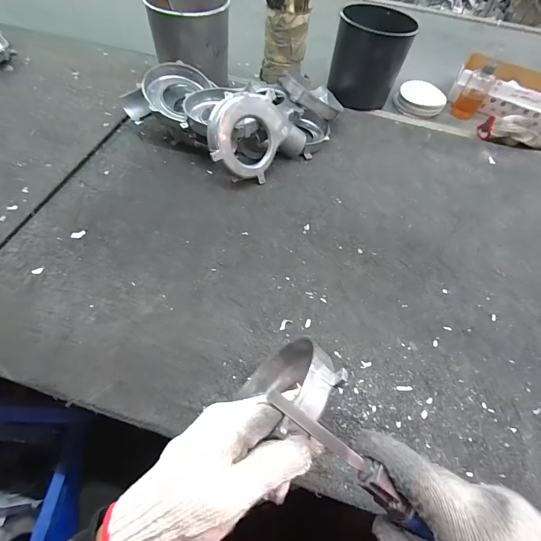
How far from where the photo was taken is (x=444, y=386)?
1.424 ft

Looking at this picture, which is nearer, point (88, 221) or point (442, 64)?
point (88, 221)

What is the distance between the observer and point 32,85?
0.764 metres

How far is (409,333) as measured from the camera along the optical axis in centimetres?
47.4

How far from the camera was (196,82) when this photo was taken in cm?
67.3

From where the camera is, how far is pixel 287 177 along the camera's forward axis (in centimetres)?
63.5

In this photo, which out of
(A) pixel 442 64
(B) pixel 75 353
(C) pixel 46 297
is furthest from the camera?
(A) pixel 442 64

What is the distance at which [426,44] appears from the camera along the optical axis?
3.685ft

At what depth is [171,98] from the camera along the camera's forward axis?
0.680m

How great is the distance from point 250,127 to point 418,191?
36.3cm

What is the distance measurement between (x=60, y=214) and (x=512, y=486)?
0.753 m

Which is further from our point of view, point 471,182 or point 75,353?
point 471,182

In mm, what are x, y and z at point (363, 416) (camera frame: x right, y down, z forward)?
(118, 184, 404)

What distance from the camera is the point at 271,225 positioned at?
564 mm

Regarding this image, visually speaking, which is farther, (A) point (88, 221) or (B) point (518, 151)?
(B) point (518, 151)

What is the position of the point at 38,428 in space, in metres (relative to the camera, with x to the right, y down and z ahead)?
(-0.491, 0.333, 0.672)

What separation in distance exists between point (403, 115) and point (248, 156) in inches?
18.25

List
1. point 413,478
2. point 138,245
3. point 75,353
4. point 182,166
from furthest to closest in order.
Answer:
point 182,166, point 138,245, point 75,353, point 413,478

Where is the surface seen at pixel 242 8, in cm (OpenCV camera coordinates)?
(-9.0, -83.5, 99.0)

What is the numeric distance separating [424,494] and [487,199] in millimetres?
632

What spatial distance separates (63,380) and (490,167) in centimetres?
88.9

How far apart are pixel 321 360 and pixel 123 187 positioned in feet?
1.650

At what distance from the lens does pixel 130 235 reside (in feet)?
1.733
